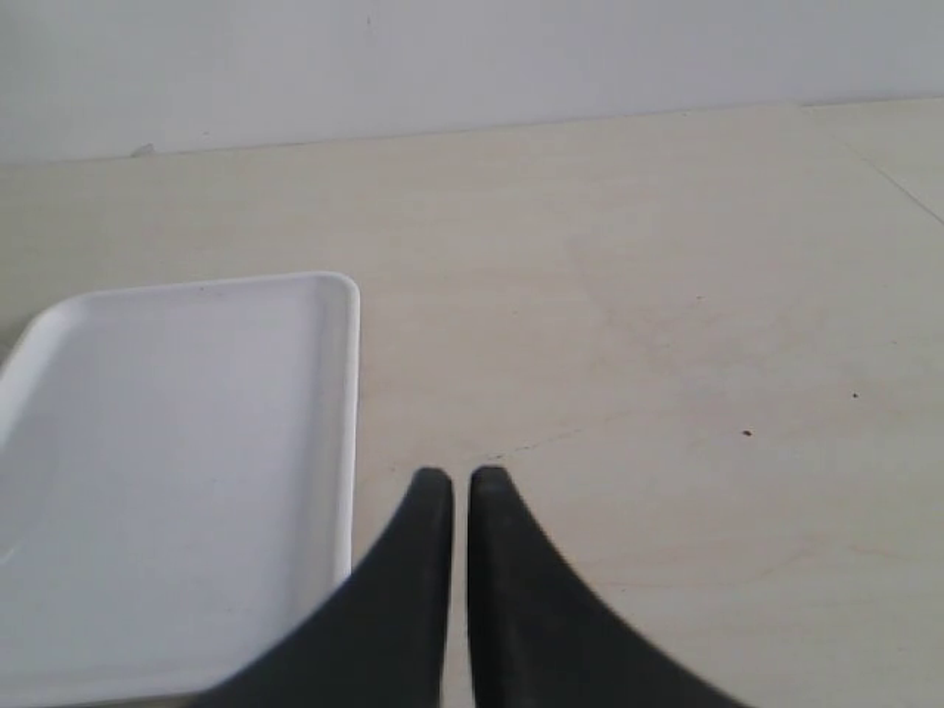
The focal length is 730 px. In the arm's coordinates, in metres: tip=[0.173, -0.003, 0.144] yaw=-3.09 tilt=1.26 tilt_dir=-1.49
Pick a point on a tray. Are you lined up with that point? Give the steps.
Tray: at (179, 416)
Spot straight below the gripper: below the image
Error right in the image ≈ -0.157 m
Error up in the image ≈ 0.188 m
Image right, in the arm's axes = (cos(yaw), sin(yaw)) = (cos(-3.09), sin(-3.09)) = (-0.999, -0.052)
Image up, in the arm's axes = (-sin(yaw), cos(yaw)) = (0.052, -0.999)
Move = error right · image right + error up · image up = -0.157 · (-0.999, -0.052) + 0.188 · (0.052, -0.999) = (0.167, -0.180) m
Goal = tip + move = (0.173, -0.003) + (0.167, -0.180) = (0.340, -0.183) m
Length of the move = √(0.167² + (-0.180)²) = 0.246 m
Lined up (within 0.02 m)? 0.246 ≥ 0.02, so no
